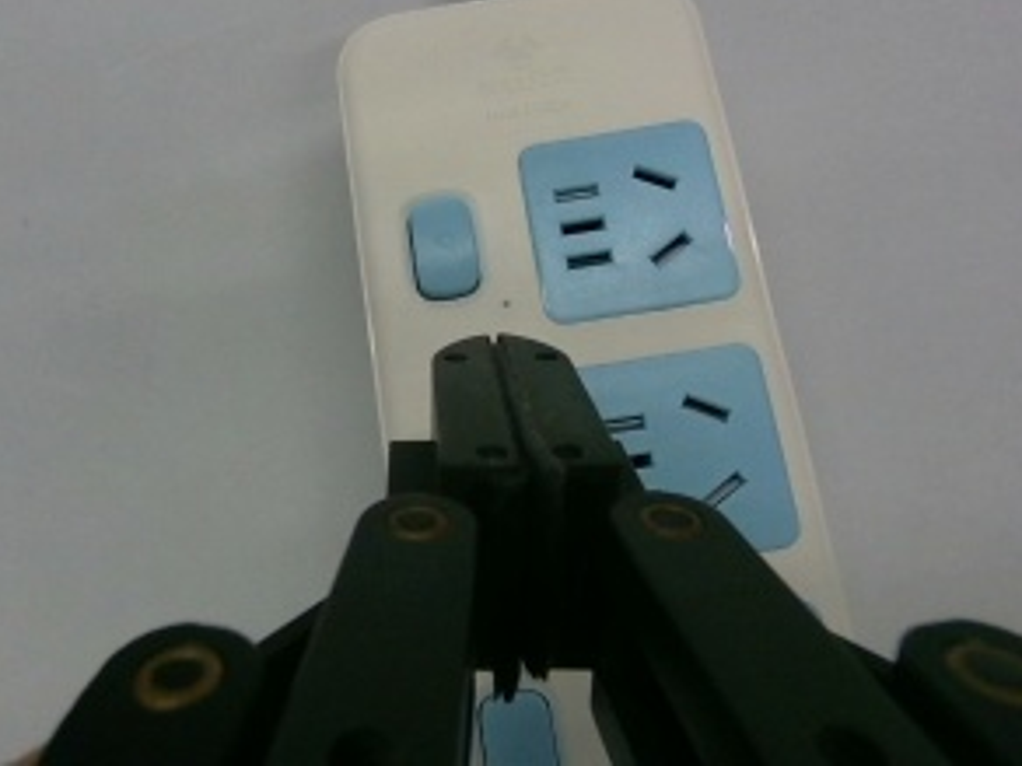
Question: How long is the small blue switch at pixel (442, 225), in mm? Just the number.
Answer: 19

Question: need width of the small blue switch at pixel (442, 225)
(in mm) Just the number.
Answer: 12

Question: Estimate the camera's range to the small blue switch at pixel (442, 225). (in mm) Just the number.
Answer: 137

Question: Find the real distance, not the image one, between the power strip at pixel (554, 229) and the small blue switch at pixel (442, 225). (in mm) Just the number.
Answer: 20

